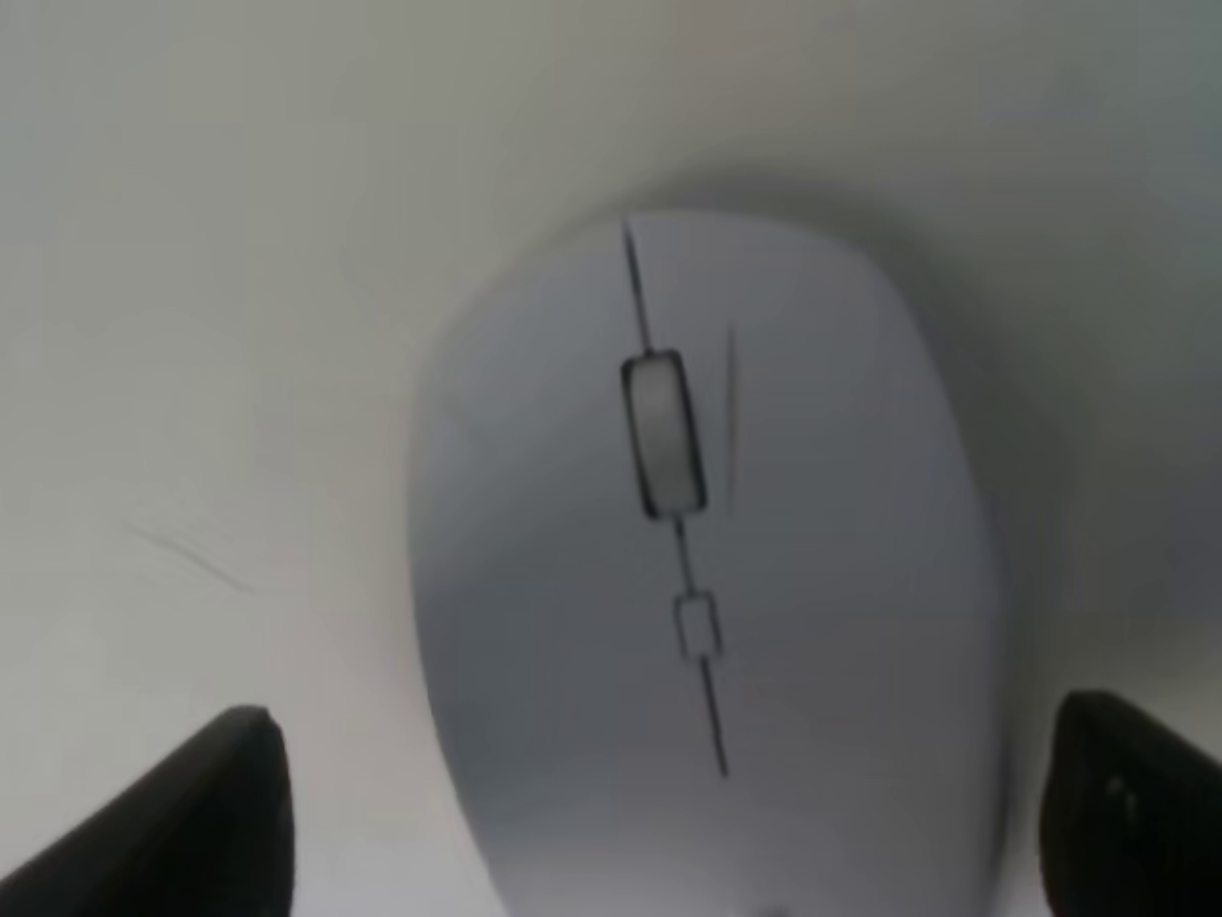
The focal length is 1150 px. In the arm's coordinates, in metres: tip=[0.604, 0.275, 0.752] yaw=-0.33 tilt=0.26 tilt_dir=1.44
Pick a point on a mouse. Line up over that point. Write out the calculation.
Mouse: at (699, 574)
Spot straight below the gripper: (653, 748)
Offset right in the picture ≈ 0.005 m
Offset up in the picture ≈ 0.020 m
Picture right, in the arm's axes = (cos(yaw), sin(yaw)) = (cos(-0.33), sin(-0.33)) = (0.946, -0.324)
Picture up, in the arm's axes = (-sin(yaw), cos(yaw)) = (0.324, 0.946)
Move = offset right × picture right + offset up × picture up = 0.005 × (0.946, -0.324) + 0.020 × (0.324, 0.946) = (0.011, 0.017) m
Goal = tip + move = (0.604, 0.275) + (0.011, 0.017) = (0.615, 0.292) m
Distance to move = √(0.011² + 0.017²) = 0.02025 m
Lined up already (within 0.02 m)? 0.02025 ≥ 0.02, so no
